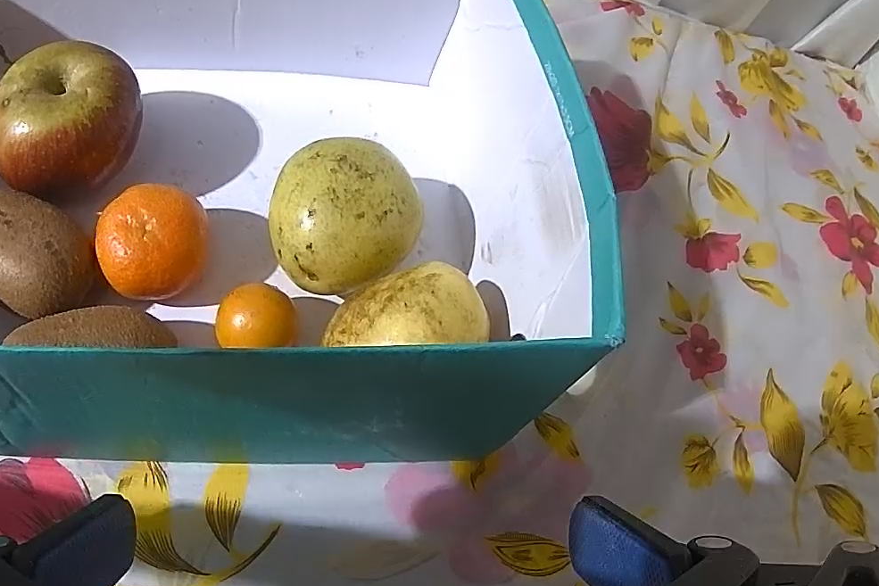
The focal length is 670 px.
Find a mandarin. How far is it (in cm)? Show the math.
Location: (150, 237)
Endpoints: (151, 184), (151, 299)
Apparent size = 299 - 184 = 115 px
Actual size ≈ 4.3 cm
Depth = focal length × actual size / apparent size = 670 × 4.3 / 115 = 25.1 cm
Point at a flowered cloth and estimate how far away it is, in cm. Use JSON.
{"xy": [804, 390], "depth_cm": 29.2}
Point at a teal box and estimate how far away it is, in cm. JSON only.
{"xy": [274, 24], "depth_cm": 29.0}
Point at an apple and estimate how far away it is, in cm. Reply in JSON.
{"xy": [65, 112], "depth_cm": 22.6}
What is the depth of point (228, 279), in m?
0.266
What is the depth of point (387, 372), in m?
0.159
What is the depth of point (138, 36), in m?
0.288
